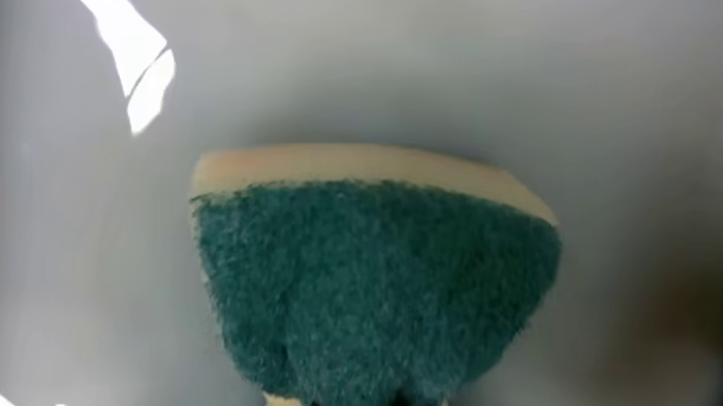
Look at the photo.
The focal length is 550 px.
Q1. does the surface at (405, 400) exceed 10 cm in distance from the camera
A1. No.

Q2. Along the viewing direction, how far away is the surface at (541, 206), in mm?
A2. Approximately 109 mm.

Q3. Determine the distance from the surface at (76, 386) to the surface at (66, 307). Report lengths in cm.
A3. Approximately 1.8 cm.

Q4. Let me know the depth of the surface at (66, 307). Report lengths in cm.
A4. Approximately 11.1 cm.

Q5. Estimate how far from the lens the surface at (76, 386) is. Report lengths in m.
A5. Approximately 0.113 m.

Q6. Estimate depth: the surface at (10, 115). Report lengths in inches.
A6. Approximately 4.2 in.

